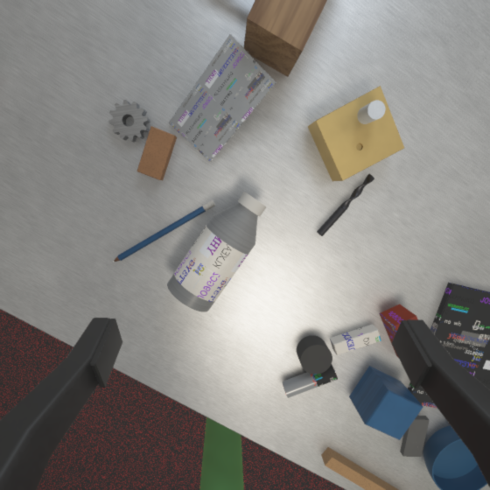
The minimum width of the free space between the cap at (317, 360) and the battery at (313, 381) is 0.4 cm.
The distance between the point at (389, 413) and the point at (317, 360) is 10.5 cm.
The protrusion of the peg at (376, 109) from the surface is 2.5 cm.
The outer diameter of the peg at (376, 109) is 1.8 cm.
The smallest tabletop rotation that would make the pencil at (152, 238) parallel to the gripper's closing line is 31°.
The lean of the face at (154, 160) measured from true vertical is 90°.
